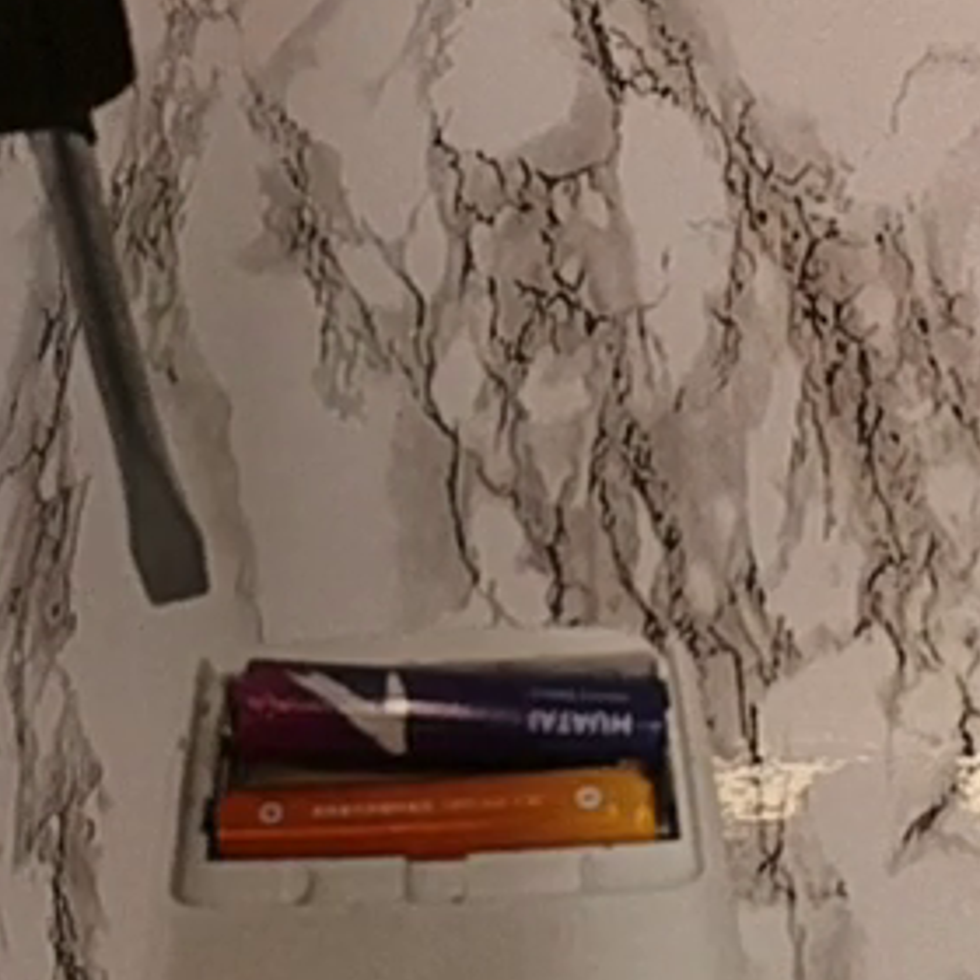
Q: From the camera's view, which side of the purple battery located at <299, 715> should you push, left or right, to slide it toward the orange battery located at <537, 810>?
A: left
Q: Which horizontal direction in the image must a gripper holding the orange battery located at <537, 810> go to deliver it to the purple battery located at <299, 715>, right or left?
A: left
